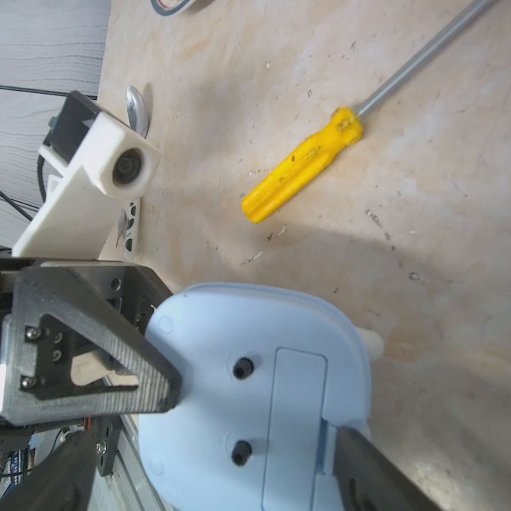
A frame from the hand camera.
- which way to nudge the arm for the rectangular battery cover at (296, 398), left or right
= right
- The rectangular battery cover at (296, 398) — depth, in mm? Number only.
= 96
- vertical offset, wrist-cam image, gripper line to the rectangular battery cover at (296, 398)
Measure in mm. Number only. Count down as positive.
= -9
